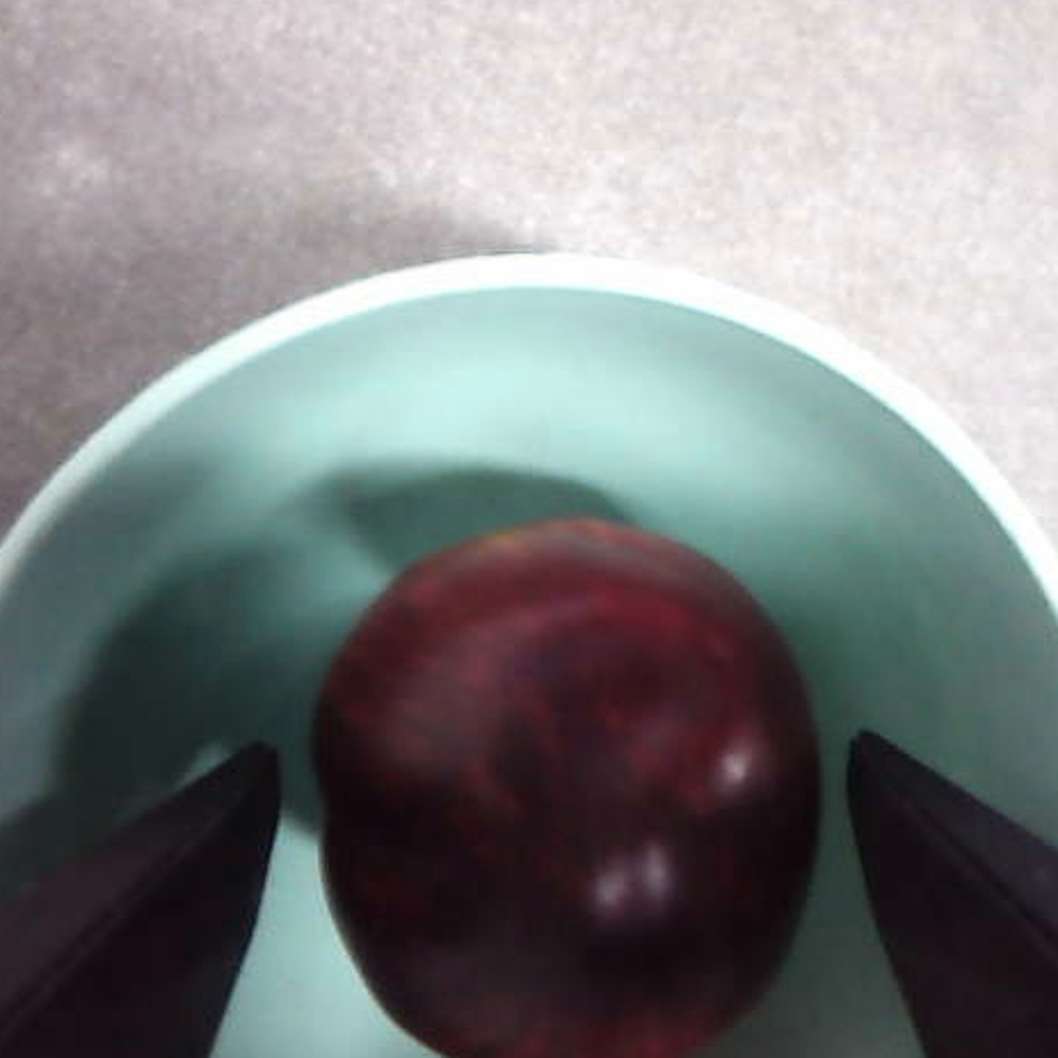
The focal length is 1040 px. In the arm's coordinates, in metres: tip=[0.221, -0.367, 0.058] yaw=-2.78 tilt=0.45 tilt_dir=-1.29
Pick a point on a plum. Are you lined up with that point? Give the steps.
Plum: pixel (572, 787)
Going straight down, the gripper lands at: (576, 767)
Offset right in the picture ≈ -0.002 m
Offset up in the picture ≈ 0.002 m
Picture right, in the arm's axes = (cos(yaw), sin(yaw)) = (cos(-2.78), sin(-2.78)) = (-0.935, -0.354)
Picture up, in the arm's axes = (-sin(yaw), cos(yaw)) = (0.354, -0.935)
Move = offset right × picture right + offset up × picture up = -0.002 × (-0.935, -0.354) + 0.002 × (0.354, -0.935) = (0.003, -0.001) m
Goal = tip + move = (0.221, -0.367) + (0.003, -0.001) = (0.224, -0.368) m
Distance to move = √(0.003² + (-0.001)²) = 0.003 m
Lined up (within 0.02 m)? 0.003 < 0.02, so yes
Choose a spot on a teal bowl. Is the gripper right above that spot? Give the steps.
Teal bowl: pixel (119, 494)
Going straight down, the gripper lands at: (576, 767)
Offset right in the picture ≈ -0.047 m
Offset up in the picture ≈ 0.031 m
Picture right, in the arm's axes = (cos(yaw), sin(yaw)) = (cos(-2.78), sin(-2.78)) = (-0.935, -0.354)
Picture up, in the arm's axes = (-sin(yaw), cos(yaw)) = (0.354, -0.935)
Move = offset right × picture right + offset up × picture up = -0.047 × (-0.935, -0.354) + 0.031 × (0.354, -0.935) = (0.055, -0.012) m
Goal = tip + move = (0.221, -0.367) + (0.055, -0.012) = (0.276, -0.379) m
Distance to move = √(0.055² + (-0.012)²) = 0.056 m
Lined up (within 0.02 m)? 0.056 ≥ 0.02, so no
